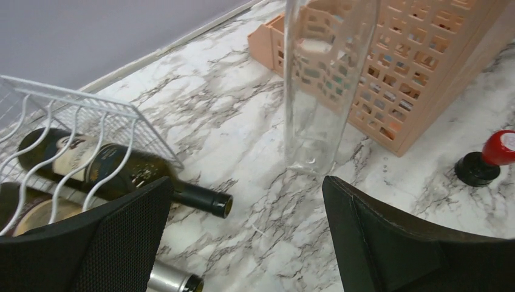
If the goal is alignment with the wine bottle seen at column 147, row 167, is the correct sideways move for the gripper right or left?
left

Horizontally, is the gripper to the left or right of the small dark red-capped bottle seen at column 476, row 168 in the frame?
left

